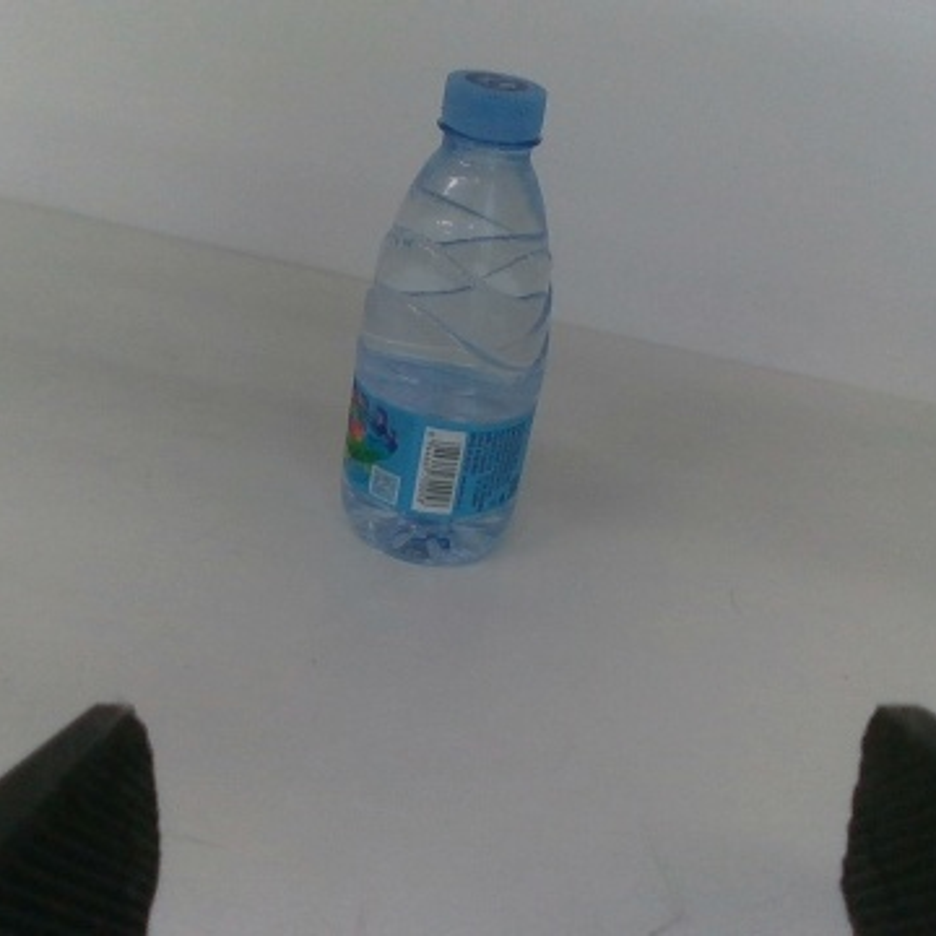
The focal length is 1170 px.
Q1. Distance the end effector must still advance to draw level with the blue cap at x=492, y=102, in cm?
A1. approximately 26.7 cm

